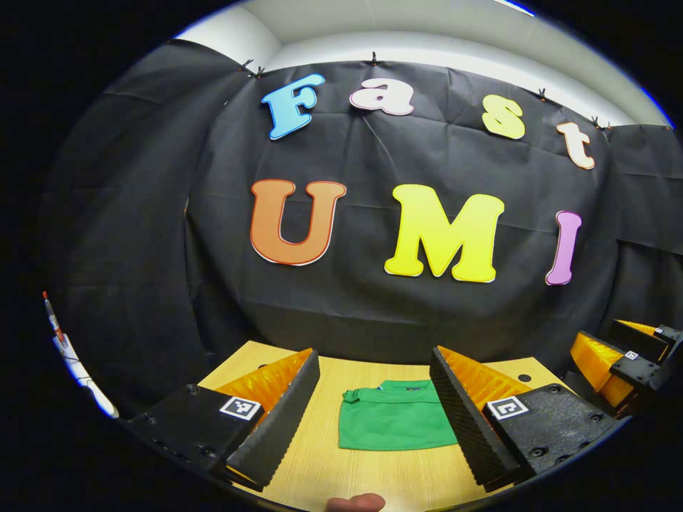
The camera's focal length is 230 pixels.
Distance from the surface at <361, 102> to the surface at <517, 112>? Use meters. approx 0.628 meters
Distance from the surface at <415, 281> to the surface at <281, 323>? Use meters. approx 0.450 meters
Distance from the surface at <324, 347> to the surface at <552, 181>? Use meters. approx 1.037 meters
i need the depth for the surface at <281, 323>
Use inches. It's roughly 27.4 inches from the lens.
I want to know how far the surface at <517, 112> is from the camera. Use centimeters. Maybe 51.3 centimeters.
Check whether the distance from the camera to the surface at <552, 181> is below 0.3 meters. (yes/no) no
